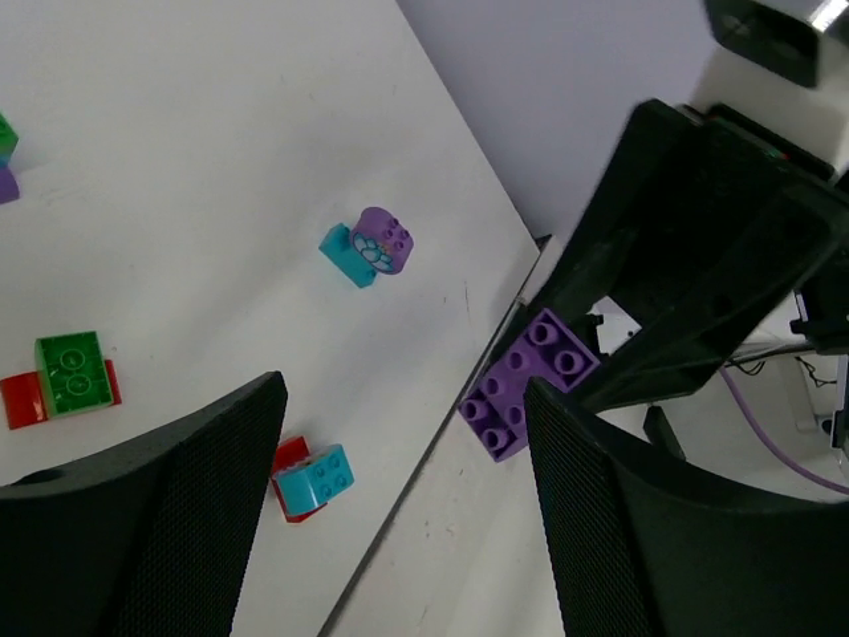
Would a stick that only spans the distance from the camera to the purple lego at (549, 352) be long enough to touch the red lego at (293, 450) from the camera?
no
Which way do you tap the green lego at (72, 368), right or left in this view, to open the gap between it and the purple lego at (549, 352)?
left
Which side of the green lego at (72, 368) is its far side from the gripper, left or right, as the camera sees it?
left
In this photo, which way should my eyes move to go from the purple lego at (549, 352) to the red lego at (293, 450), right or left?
left
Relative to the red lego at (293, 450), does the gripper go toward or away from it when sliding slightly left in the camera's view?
toward
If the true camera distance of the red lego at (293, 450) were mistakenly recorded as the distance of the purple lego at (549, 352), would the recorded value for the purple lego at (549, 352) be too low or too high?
too high
